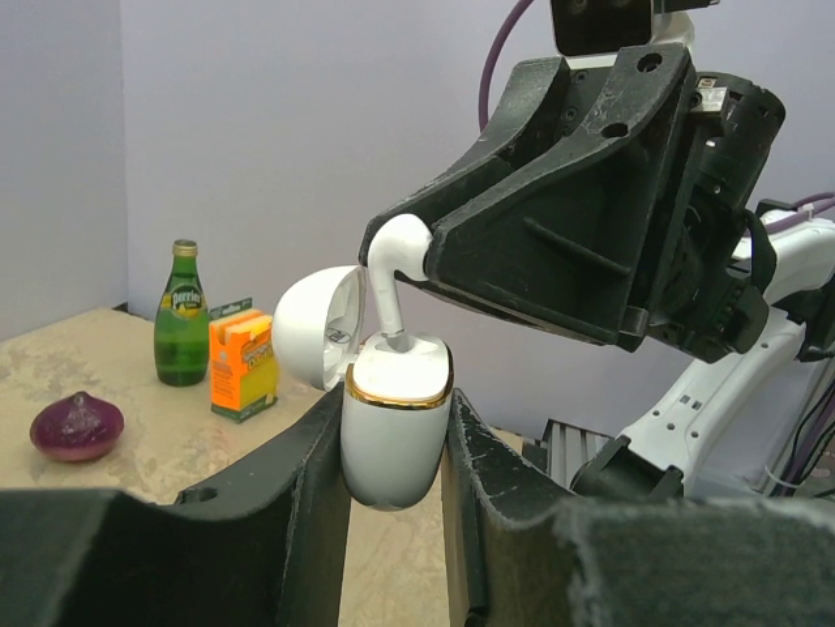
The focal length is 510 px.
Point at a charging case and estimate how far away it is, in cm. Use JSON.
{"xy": [398, 392], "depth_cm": 11.2}
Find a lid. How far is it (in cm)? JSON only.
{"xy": [317, 320], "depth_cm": 12.3}
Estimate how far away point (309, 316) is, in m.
0.124
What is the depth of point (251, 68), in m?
0.694
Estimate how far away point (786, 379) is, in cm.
63.3
